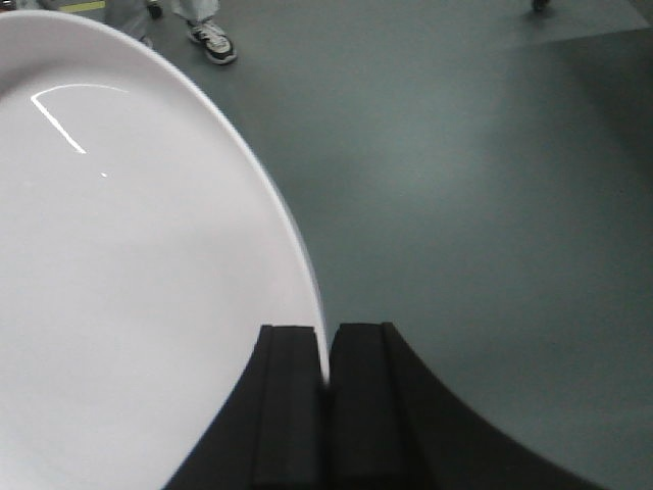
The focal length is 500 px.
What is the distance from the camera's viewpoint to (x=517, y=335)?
1244mm

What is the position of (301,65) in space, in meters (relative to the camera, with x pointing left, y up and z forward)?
(0.086, 0.592, 1.834)

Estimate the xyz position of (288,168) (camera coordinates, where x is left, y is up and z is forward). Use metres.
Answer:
(0.115, 0.188, 1.564)

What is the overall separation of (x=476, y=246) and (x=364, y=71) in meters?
0.784

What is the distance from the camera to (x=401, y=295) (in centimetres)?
131.6

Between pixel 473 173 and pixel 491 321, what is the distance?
1.560 ft

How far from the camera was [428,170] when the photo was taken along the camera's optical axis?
5.039 ft

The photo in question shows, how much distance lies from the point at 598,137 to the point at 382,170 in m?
0.682

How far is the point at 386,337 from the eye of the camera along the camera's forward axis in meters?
0.104

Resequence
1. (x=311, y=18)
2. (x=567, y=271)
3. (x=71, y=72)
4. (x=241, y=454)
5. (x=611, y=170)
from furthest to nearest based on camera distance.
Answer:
(x=311, y=18) > (x=611, y=170) > (x=567, y=271) > (x=71, y=72) > (x=241, y=454)

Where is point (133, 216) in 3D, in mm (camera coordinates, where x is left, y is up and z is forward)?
(65, 4, 173)

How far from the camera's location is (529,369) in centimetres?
119.7

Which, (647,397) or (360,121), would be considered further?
(360,121)

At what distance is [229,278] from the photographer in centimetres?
16.1

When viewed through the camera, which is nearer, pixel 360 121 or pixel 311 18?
pixel 360 121

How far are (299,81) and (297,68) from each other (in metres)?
0.069

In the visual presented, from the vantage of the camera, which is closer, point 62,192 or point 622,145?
point 62,192

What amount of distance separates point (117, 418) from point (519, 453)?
144mm

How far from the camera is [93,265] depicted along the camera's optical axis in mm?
177

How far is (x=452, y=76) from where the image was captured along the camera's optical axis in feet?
5.796

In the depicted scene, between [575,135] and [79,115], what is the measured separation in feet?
5.502

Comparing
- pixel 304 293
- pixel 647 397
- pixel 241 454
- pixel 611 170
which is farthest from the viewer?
pixel 611 170

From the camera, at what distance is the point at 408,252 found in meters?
1.384
